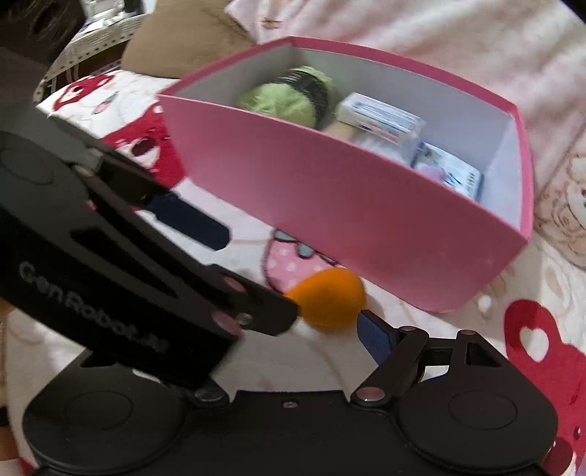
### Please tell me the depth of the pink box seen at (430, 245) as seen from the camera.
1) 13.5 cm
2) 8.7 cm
1

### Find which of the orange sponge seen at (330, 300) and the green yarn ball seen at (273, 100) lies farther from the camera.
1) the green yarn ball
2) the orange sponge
1

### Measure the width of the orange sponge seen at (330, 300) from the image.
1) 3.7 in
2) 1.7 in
2

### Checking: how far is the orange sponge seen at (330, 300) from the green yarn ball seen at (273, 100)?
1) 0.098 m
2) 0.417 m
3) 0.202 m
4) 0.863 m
3

